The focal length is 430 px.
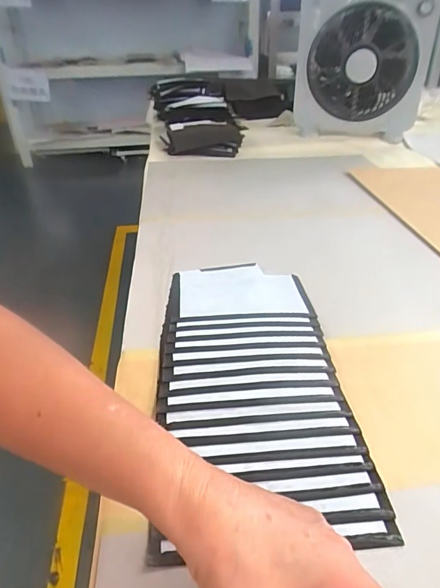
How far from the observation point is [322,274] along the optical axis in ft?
2.444

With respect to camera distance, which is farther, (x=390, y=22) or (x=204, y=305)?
(x=390, y=22)

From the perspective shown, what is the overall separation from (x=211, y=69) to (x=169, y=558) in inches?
94.20

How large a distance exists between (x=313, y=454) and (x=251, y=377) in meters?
0.094

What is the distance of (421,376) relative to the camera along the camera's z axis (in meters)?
0.431

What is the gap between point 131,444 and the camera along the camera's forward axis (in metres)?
0.216

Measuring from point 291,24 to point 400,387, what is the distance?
2.263 metres

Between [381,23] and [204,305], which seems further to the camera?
[381,23]

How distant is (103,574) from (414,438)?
0.270 m

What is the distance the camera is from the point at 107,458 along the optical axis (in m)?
0.217

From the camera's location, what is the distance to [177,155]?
103.4 cm

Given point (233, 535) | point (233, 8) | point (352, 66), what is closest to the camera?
point (233, 535)

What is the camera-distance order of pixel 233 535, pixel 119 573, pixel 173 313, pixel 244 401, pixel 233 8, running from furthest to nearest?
pixel 233 8
pixel 173 313
pixel 244 401
pixel 119 573
pixel 233 535

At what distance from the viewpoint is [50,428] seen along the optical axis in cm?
22.5

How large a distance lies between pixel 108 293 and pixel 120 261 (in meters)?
0.180

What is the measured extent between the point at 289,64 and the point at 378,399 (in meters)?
2.650

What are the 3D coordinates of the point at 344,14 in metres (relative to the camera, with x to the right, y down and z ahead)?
(0.269, -0.604, 0.921)

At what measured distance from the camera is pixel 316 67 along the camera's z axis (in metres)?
1.097

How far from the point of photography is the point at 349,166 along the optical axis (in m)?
0.889

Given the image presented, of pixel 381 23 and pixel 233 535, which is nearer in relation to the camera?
pixel 233 535

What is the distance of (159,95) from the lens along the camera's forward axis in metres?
1.287

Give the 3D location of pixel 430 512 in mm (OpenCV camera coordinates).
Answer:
(153, 158, 309)

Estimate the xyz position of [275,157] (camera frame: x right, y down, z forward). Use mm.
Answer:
(137, -335, 1044)
